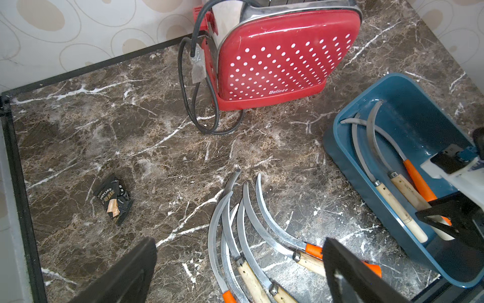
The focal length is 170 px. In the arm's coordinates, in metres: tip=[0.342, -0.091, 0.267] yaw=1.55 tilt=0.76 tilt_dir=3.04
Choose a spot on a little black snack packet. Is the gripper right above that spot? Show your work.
Little black snack packet: pixel (114, 203)
Where the gripper would land: (230, 216)
Error right in the image ≈ -0.217 m
Error up in the image ≈ 0.024 m
Image right, in the arm's axes = (cos(yaw), sin(yaw)) = (cos(1.55), sin(1.55)) = (0.021, 1.000)
Image up, in the arm's axes = (-sin(yaw), cos(yaw)) = (-1.000, 0.021)
Move = error right × image right + error up × image up = -0.217 × (0.021, 1.000) + 0.024 × (-1.000, 0.021) = (-0.029, -0.216) m
New position = tip + move = (0.342, -0.091) + (-0.029, -0.216) = (0.313, -0.307) m
Length of the move = √((-0.029)² + (-0.216)²) = 0.218 m
Lined up (within 0.02 m)? 0.218 ≥ 0.02, so no
